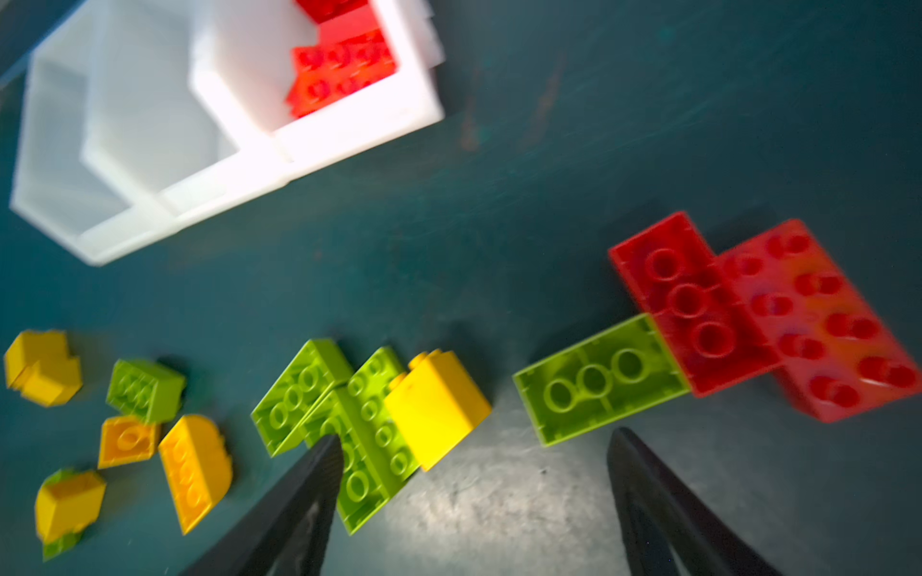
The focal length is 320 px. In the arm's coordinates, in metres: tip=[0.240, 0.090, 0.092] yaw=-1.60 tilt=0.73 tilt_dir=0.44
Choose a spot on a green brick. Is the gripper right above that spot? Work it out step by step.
Green brick: at (598, 381)
Going straight down, the gripper lands at: (519, 392)
Error right in the image ≈ 0.040 m
Error up in the image ≈ 0.010 m
Image right, in the arm's axes = (cos(yaw), sin(yaw)) = (cos(-1.60), sin(-1.60)) = (-0.029, -1.000)
Image up, in the arm's axes = (-sin(yaw), cos(yaw)) = (1.000, -0.029)
Move = error right * image right + error up * image up = 0.040 * (-0.029, -1.000) + 0.010 * (1.000, -0.029) = (0.009, -0.040) m
Goal = tip + move = (0.240, 0.090) + (0.009, -0.040) = (0.249, 0.050) m
Distance to move = sqrt(0.009^2 + (-0.040)^2) = 0.041 m
Lined up (within 0.02 m)? 0.041 >= 0.02, so no
